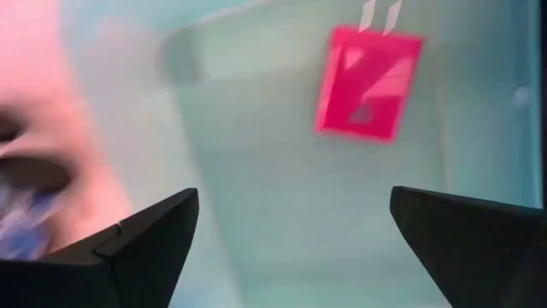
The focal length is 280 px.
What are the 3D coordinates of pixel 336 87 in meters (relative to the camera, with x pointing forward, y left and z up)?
(0.147, -0.034, 0.035)

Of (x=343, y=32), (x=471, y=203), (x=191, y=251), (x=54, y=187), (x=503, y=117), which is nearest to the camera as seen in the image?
(x=471, y=203)

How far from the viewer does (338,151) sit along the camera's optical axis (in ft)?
0.602

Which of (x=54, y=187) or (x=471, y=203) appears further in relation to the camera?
(x=54, y=187)

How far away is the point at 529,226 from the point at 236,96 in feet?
0.510

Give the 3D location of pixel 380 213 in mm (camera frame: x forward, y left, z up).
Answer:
(191, -75, -42)

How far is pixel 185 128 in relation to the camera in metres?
0.195

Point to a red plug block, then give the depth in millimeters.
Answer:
(367, 81), 144 millimeters

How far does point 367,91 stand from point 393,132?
1.04 inches

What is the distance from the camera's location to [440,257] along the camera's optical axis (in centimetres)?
8.1

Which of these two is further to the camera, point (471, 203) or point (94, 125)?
point (94, 125)

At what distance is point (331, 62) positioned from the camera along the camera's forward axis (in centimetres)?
14.4

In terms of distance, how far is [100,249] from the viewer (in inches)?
2.40

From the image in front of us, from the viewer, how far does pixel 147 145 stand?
204mm

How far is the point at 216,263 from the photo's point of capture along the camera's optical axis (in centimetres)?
22.4

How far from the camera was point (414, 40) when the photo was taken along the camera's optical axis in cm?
13.4

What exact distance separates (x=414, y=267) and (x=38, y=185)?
26.6 centimetres

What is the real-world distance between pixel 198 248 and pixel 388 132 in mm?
167
